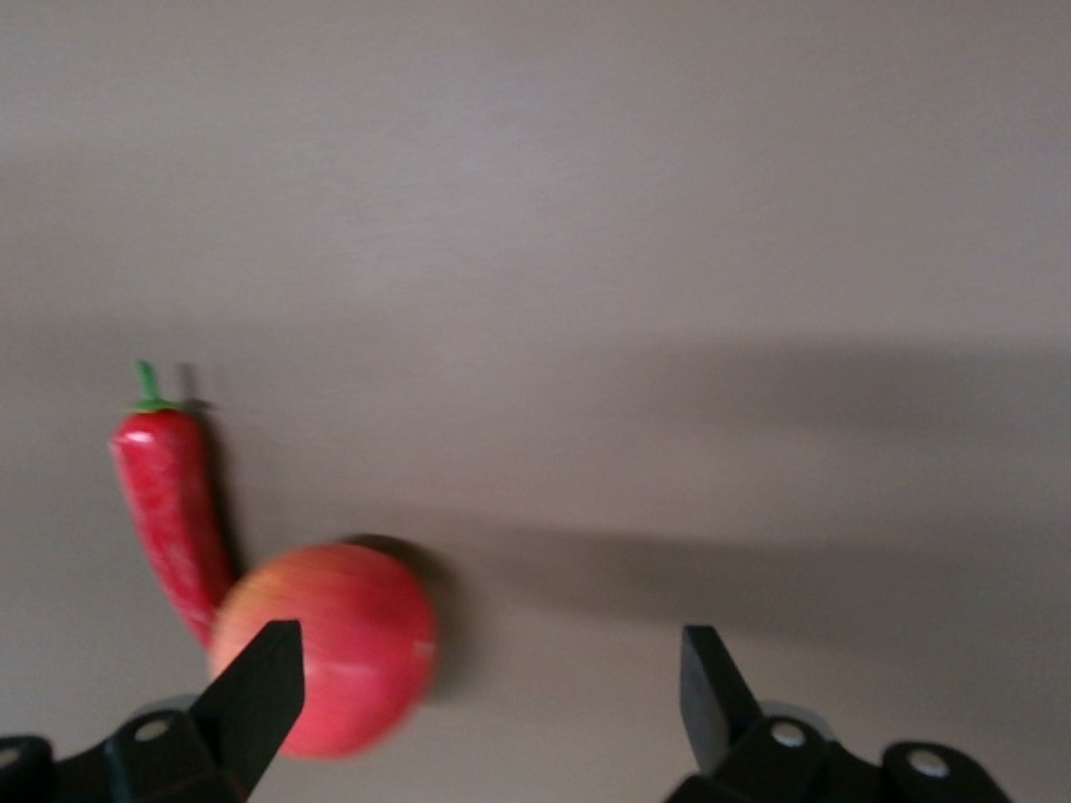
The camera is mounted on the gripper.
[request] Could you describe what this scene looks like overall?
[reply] Two items that look like a red chili pepper and a reddish apple sit close together on a plain grayish surface. Two black gripper fingers reach in from the bottom edge, and the left one partly covers the round fruit. The rest of the surface is empty apart from some soft shadows.
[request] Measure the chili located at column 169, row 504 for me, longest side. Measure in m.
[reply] Taking its longest dimension, the chili located at column 169, row 504 measures about 0.116 metres.
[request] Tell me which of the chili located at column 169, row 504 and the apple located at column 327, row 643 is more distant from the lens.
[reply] Of the chili located at column 169, row 504 and the apple located at column 327, row 643, the more remote from the camera is the chili.
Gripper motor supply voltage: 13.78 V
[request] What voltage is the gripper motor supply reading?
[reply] 13.78 V
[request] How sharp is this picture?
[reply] It is somewhat soft and blurry, with a bit of grain.
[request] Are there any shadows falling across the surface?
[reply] Yes, soft dark shadows stretch across the right side of the surface.
